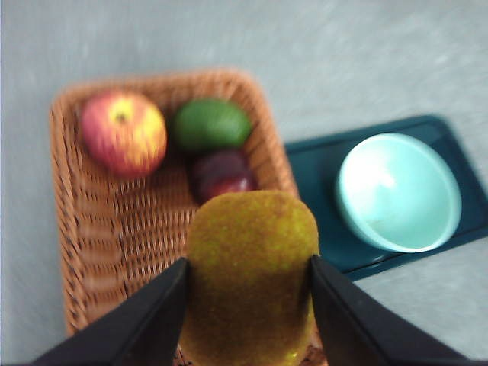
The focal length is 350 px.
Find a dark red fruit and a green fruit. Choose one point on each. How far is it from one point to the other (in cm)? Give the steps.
Dark red fruit: at (221, 174), depth: about 30.4 cm
Green fruit: at (210, 124), depth: about 32.4 cm
Difference in the image plane: about 4.9 cm
Depth difference = 32.4 - 30.4 = 2.0 cm
Distance = sqrt(difference in the image plane^2 + depth difference^2) = sqrt(4.9^2 + 2.0^2) = 5.3 cm
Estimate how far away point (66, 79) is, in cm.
38.5
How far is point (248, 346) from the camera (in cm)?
10.9
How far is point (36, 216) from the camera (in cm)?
32.9
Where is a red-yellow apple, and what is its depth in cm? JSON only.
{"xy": [123, 133], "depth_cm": 28.9}
